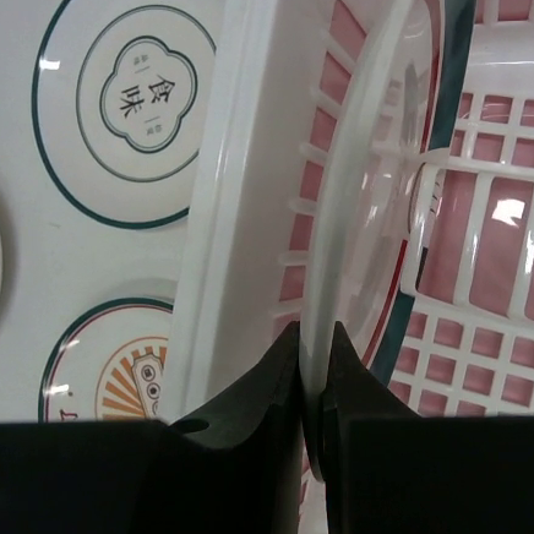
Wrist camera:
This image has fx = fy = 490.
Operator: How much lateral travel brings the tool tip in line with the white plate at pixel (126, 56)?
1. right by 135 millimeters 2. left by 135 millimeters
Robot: 2.
